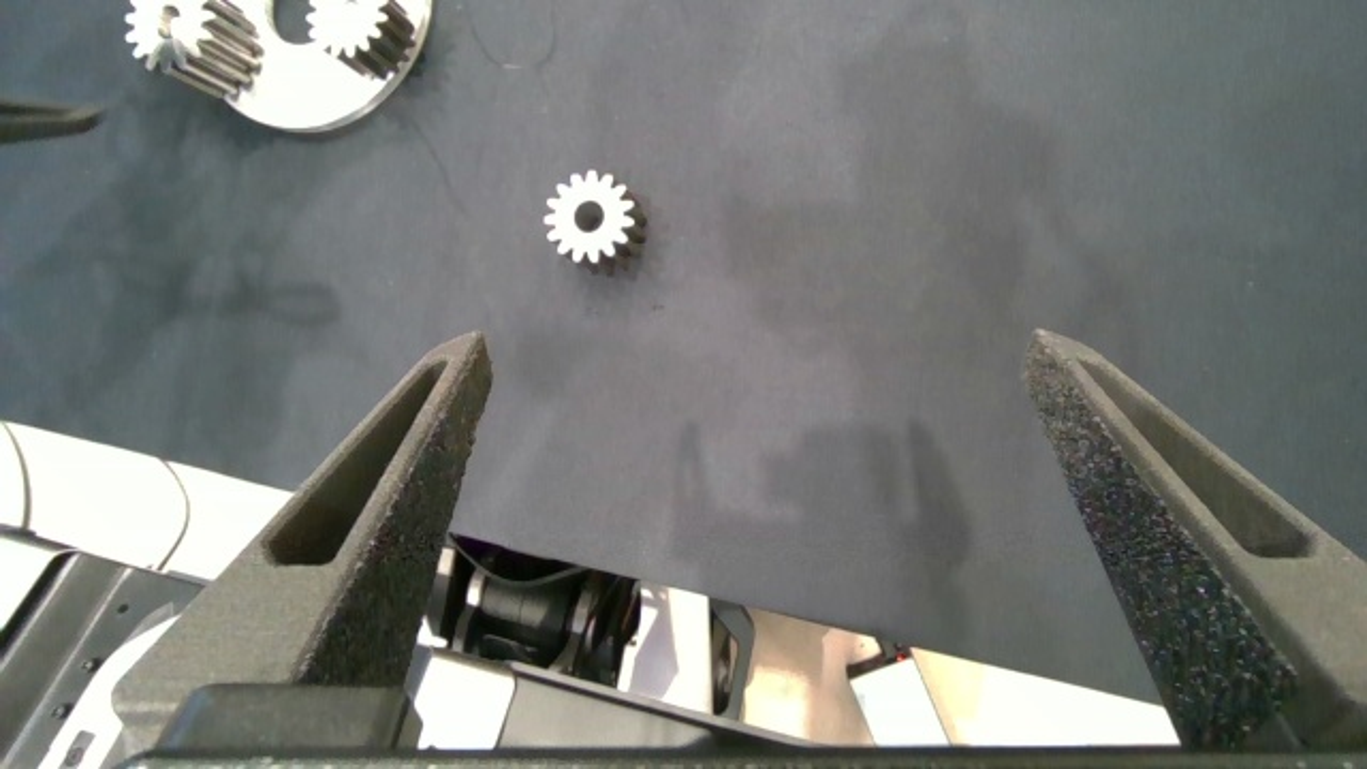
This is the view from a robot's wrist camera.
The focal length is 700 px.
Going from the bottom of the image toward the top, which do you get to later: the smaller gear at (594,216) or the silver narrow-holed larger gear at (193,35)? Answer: the silver narrow-holed larger gear
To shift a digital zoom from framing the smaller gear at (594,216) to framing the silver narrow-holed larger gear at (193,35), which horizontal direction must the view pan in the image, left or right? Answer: left
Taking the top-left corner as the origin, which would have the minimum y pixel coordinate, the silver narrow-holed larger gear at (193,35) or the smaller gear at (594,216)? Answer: the silver narrow-holed larger gear
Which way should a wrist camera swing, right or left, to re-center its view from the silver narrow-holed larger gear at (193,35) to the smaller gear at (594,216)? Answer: right
